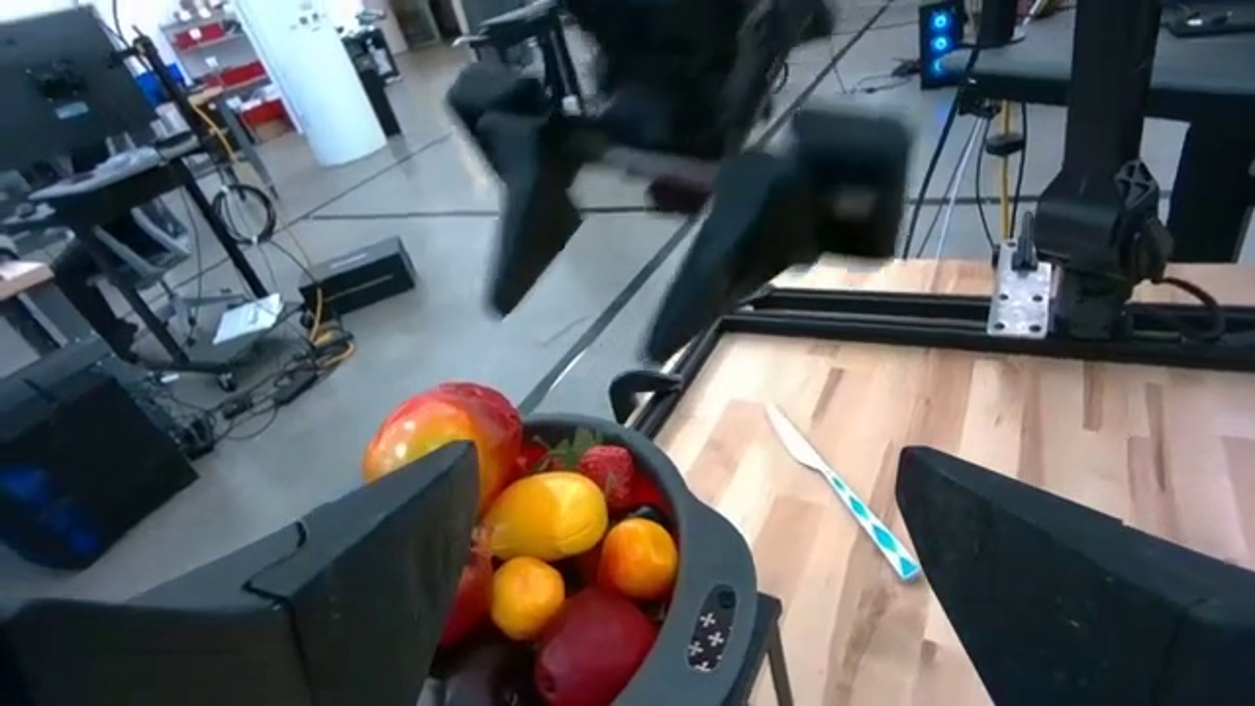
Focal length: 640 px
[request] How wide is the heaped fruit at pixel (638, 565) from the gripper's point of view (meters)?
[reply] That'd be about 0.031 m.
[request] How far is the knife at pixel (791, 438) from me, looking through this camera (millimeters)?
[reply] It's 592 mm away.
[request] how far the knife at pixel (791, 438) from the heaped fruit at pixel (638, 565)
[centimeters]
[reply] About 37.3 cm.
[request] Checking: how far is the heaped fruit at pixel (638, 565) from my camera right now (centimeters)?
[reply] Maybe 24.9 cm.
